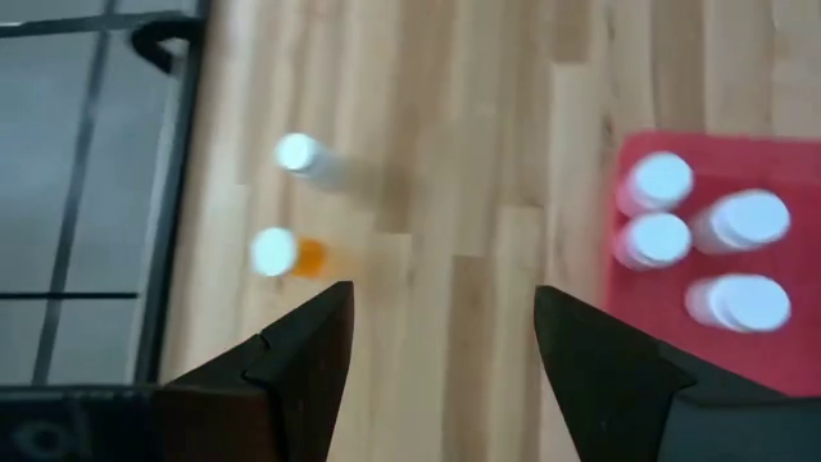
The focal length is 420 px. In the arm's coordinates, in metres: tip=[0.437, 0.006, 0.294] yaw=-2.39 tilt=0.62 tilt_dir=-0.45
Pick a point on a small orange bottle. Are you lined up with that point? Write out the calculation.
Small orange bottle: pixel (294, 257)
Spot straight below the gripper: (504, 322)
Gap right in the image ≈ -0.177 m
Gap up in the image ≈ 0.058 m
Image right, in the arm's axes = (cos(yaw), sin(yaw)) = (cos(-2.39), sin(-2.39)) = (-0.731, -0.683)
Image up, in the arm's axes = (-sin(yaw), cos(yaw)) = (0.683, -0.731)
Move = gap right × image right + gap up × image up = -0.177 × (-0.731, -0.683) + 0.058 × (0.683, -0.731) = (0.169, 0.078) m
New position = tip + move = (0.437, 0.006) + (0.169, 0.078) = (0.606, 0.084) m
Distance to move = √(0.169² + 0.078²) = 0.186 m
Lined up (within 0.02 m)? 0.186 ≥ 0.02, so no
